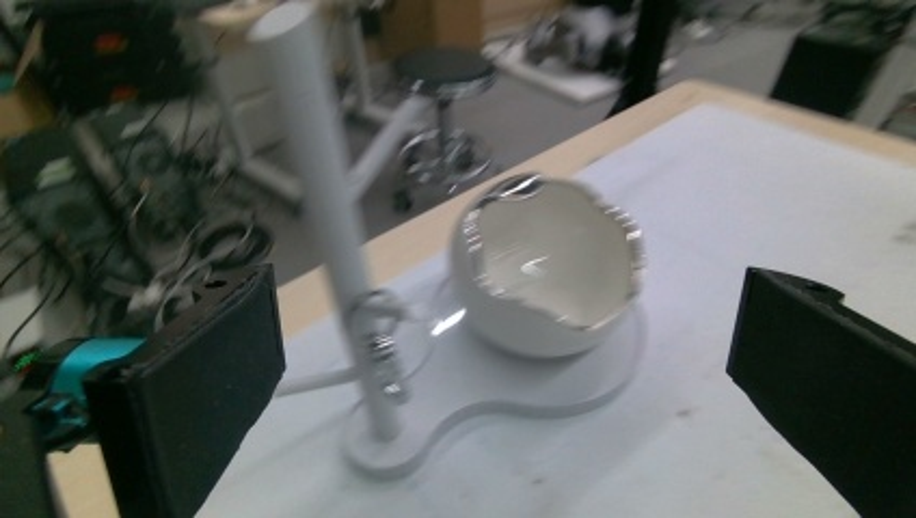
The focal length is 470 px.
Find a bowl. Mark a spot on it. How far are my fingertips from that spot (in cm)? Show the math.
Where the fingertips would meet: pixel (498, 290), depth ≈ 11.4 cm
Bowl: pixel (547, 257), depth ≈ 37.4 cm
Ahead = object depth - fingertip depth = 37.4 - 11.4 = 26.0 cm
Right of the fingertips ≈ 6.1 cm
Down from the fingertips ≈ -0.9 cm
Straight-line distance = √(ahead² + right² + down²) = √(26.0² + 6.1² + (-0.9)²) = 26.7 cm
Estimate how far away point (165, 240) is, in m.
1.478
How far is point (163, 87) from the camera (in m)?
2.037
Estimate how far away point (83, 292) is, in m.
1.236
